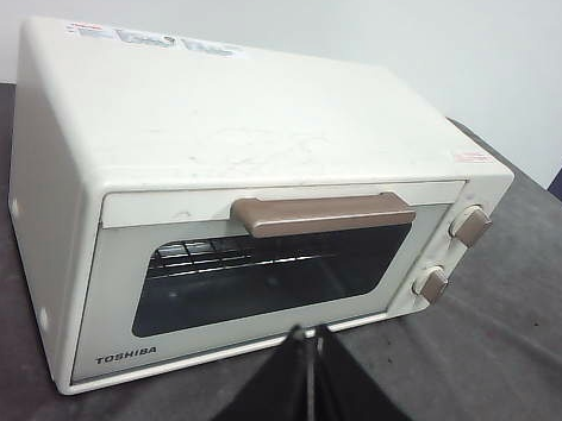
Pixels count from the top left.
- By what amount is the surface at 403,196 deeper than the surface at 138,198?
(1) 14 mm
(2) 57 mm
(3) 117 mm
(4) 28 mm
- (3) 117 mm
- What is the depth value of the surface at 280,132?
(1) 581 mm
(2) 381 mm
- (2) 381 mm
- Can you tell if the surface at 530,32 is more than 600 mm away from the camera?
(1) Yes
(2) No
- (1) Yes
- Find the distance between the surface at 10,149 and the camera.
(1) 1984 mm
(2) 1102 mm
(3) 613 mm
(4) 3571 mm
- (3) 613 mm
